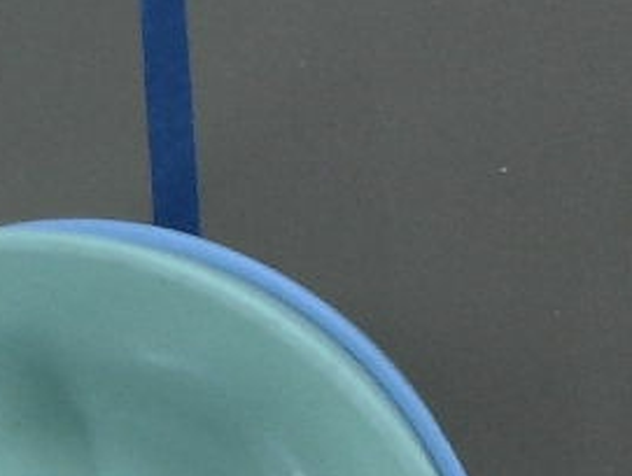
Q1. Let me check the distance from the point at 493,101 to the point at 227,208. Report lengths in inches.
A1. 2.3

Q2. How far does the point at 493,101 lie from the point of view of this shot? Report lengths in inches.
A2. 8.5

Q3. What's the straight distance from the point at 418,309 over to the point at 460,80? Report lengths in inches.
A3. 1.9

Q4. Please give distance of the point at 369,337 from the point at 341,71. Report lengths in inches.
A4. 2.2

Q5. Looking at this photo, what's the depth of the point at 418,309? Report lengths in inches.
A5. 8.7

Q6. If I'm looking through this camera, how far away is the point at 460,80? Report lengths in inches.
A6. 8.5

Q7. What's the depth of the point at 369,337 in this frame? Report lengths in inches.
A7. 8.8

